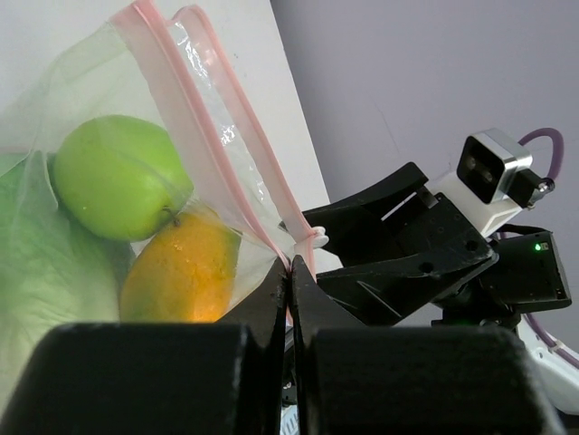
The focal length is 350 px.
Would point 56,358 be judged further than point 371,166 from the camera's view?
No

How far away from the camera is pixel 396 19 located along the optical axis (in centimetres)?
70.6

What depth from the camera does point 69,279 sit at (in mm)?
295

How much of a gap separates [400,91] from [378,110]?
0.057 metres

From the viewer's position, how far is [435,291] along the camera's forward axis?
23.2 centimetres

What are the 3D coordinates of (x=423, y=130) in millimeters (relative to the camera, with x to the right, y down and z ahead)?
(272, -187, 729)

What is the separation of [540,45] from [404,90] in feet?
0.765

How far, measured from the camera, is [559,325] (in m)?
0.677

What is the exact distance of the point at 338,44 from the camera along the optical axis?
78.0cm

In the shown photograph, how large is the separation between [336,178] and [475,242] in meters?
0.635

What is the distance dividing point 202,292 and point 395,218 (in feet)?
0.545

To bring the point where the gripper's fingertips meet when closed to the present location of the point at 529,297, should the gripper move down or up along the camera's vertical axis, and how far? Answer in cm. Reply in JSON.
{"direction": "down", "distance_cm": 4.6}

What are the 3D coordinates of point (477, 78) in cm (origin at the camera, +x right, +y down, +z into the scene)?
(34.6, -26.5, 65.6)

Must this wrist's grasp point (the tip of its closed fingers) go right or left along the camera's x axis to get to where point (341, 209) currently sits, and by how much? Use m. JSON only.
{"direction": "right", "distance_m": 0.040}

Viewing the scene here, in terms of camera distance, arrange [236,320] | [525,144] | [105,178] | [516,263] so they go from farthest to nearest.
[525,144]
[516,263]
[105,178]
[236,320]

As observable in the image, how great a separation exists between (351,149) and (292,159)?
0.180 metres

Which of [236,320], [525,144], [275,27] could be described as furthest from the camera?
[275,27]

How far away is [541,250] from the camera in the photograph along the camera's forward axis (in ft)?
0.910

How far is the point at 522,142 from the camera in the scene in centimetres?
63.4

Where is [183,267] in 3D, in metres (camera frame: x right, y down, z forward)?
(-0.072, 0.031, 0.231)

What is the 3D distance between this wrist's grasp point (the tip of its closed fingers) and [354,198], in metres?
0.150

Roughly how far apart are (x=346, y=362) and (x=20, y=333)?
35.2 cm

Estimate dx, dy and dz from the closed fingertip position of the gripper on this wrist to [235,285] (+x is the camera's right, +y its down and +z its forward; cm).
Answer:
(-3.5, 2.5, 8.2)

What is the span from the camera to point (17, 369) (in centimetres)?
28.1

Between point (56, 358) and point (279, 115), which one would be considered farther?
point (279, 115)

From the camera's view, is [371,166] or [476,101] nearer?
[476,101]

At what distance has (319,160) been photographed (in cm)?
87.2
